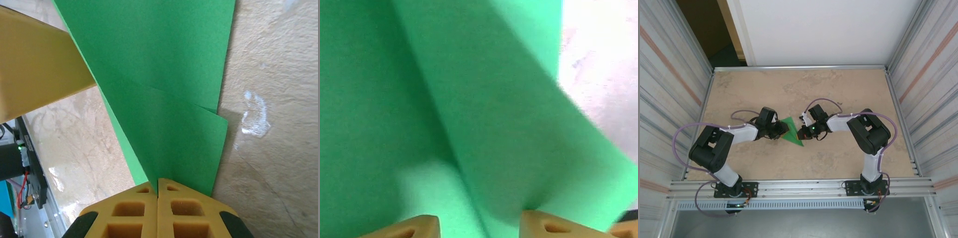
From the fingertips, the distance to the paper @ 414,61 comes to 4.6 cm.
